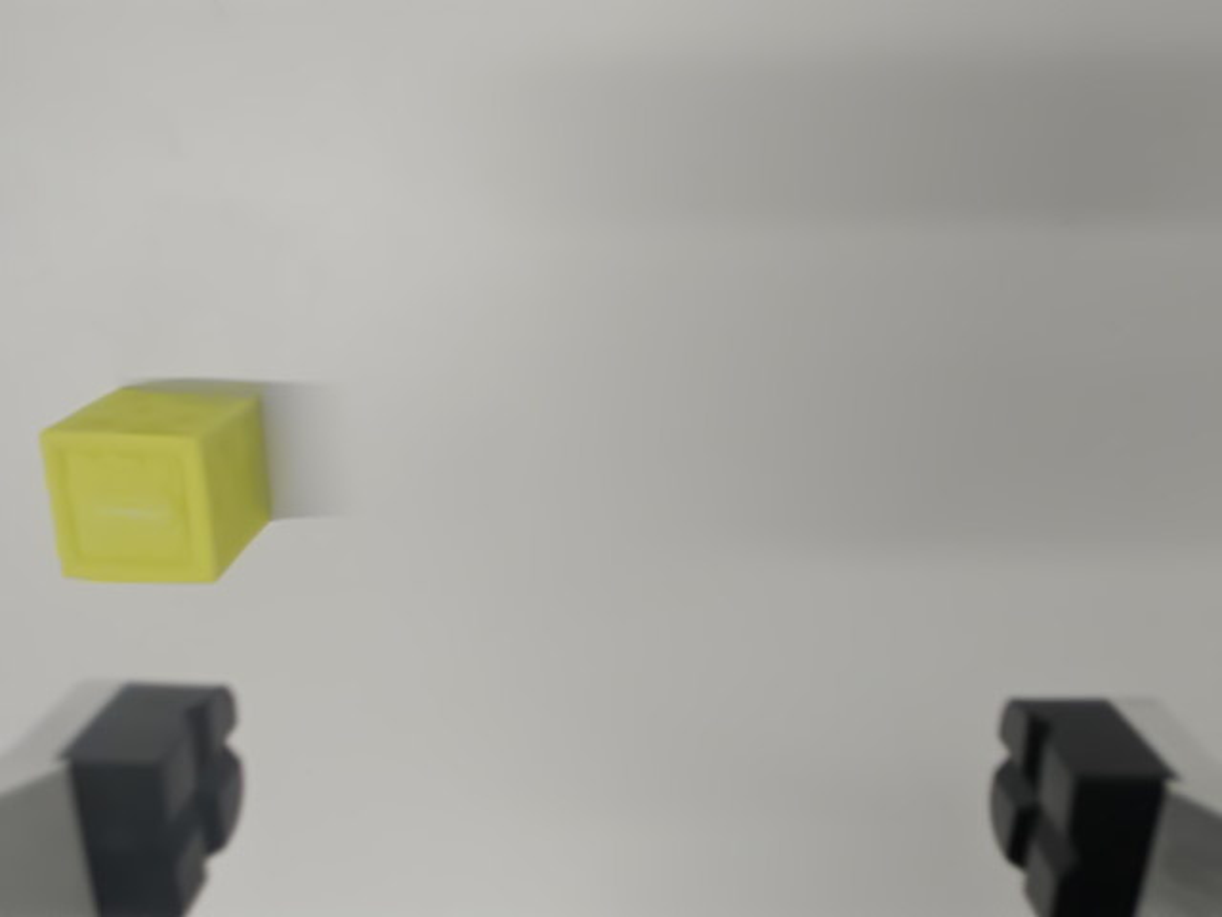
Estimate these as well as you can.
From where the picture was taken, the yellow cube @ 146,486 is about 33.3 cm away.
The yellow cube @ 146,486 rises 5.4 cm from the tabletop.
